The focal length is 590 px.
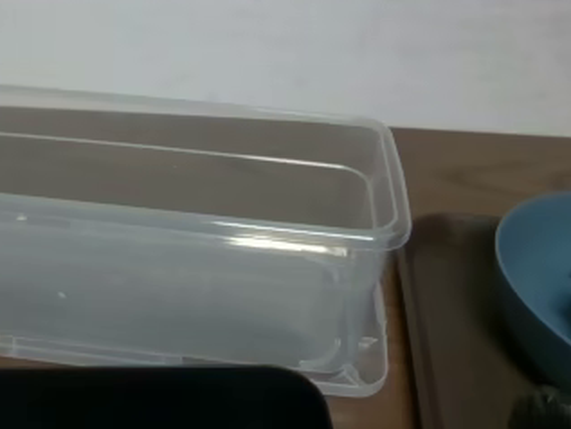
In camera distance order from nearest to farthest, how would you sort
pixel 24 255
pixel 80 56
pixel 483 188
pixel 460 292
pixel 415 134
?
pixel 24 255
pixel 460 292
pixel 483 188
pixel 80 56
pixel 415 134

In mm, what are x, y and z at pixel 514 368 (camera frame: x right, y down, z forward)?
(126, 85, 336)

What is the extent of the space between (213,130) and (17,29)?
0.309m

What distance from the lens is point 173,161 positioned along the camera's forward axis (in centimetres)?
37.4

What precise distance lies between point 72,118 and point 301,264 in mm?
187

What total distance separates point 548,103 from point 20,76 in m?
0.529

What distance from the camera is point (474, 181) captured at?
1.728 feet

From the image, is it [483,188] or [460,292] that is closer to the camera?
[460,292]

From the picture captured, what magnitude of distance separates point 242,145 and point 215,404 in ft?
0.548

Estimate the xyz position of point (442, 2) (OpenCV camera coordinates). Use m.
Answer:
(0.141, -0.193, 0.545)

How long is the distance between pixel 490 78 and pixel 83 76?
401 mm

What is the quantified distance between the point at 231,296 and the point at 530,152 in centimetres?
40.6

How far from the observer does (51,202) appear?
266 mm

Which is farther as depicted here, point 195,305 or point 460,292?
point 460,292

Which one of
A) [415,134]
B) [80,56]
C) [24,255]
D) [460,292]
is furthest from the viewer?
[415,134]

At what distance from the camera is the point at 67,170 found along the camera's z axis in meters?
0.379

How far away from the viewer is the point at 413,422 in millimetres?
300

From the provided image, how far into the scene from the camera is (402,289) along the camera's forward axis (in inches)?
15.21

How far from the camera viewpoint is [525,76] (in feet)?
1.925

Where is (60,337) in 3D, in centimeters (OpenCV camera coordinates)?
(-12.6, 6.9, 31.8)

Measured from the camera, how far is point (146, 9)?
54.0cm

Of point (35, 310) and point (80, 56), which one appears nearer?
point (35, 310)

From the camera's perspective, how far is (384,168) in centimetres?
31.4
